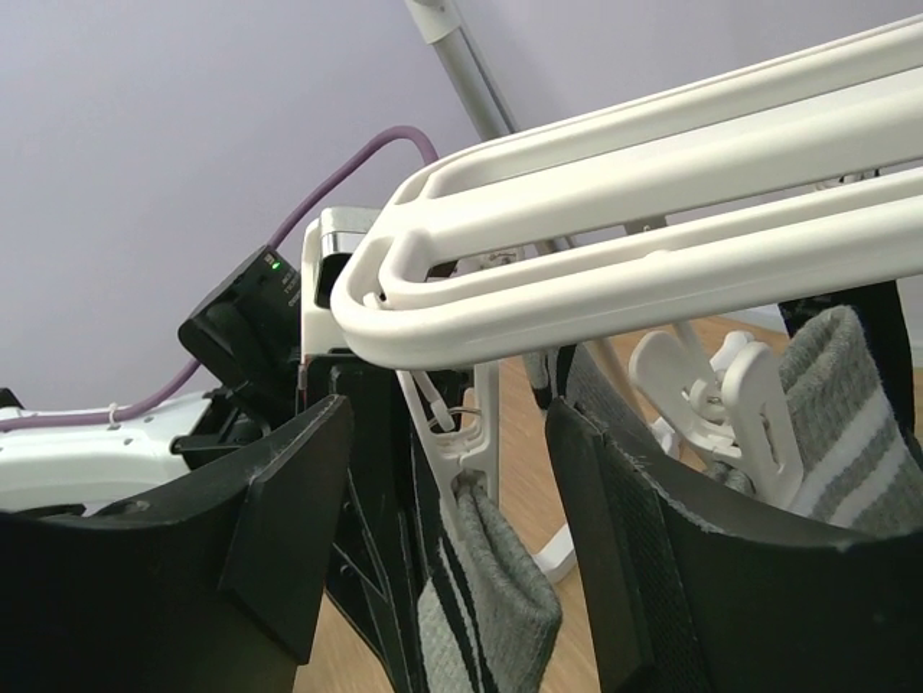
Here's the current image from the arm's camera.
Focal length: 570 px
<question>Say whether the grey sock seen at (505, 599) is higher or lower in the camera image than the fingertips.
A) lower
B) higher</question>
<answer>A</answer>
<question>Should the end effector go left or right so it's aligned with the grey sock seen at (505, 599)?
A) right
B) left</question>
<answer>A</answer>
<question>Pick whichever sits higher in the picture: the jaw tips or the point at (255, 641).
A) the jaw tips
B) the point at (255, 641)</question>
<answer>A</answer>
